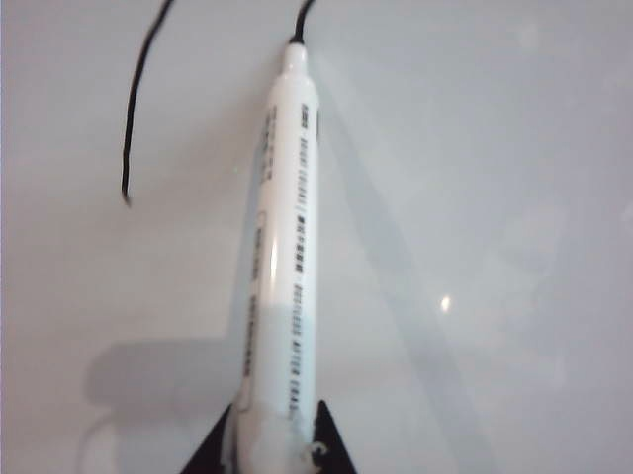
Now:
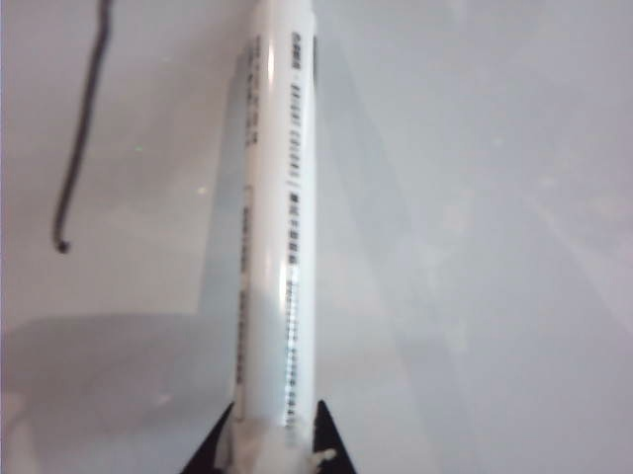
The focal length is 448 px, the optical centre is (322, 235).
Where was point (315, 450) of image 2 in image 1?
on the gripper
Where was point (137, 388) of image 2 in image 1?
hidden
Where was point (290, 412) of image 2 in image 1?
moved
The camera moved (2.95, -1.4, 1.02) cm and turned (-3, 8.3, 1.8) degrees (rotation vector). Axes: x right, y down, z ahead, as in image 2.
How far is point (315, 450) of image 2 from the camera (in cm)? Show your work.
In image 1: it moves with the camera, so can't triangulate
Depth ≈ 8.3 cm
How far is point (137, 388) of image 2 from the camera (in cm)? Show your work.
In image 1: hidden, so can't triangulate
Depth ≈ 17.4 cm
